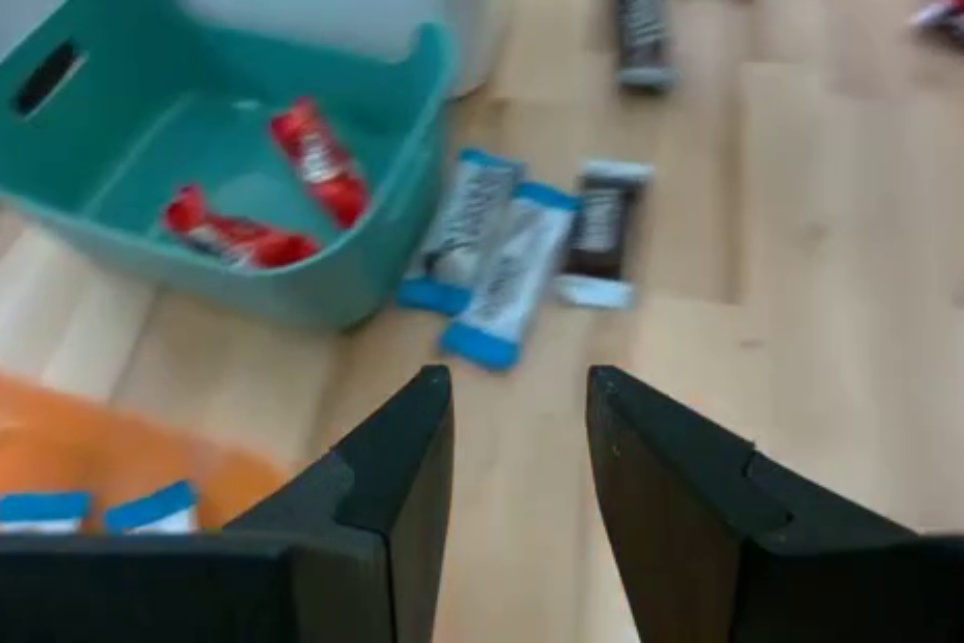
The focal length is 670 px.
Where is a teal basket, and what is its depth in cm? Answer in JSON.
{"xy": [125, 104], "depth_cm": 36.0}
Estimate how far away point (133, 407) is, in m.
0.295
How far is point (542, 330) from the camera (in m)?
0.296
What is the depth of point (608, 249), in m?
0.304
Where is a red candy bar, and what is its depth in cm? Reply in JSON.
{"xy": [322, 162], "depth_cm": 32.4}
